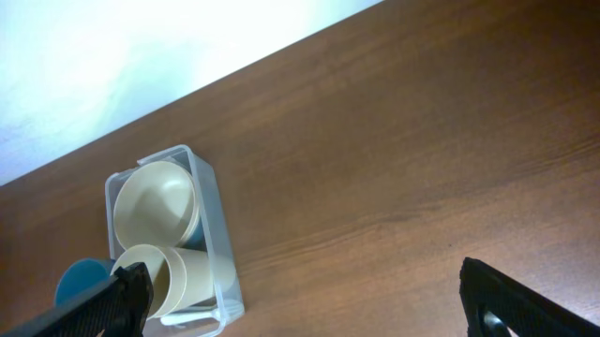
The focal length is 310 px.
**Looking at this photo, would you say point (381, 64) is nearer to the camera than point (71, 215)? True or false?**
true

**Looking at this photo, would you say point (104, 85) is nearer to the camera than point (375, 176)? True or false?**
false

**how about point (233, 209), is it farther than 30 inches from the camera
True or false?**
false

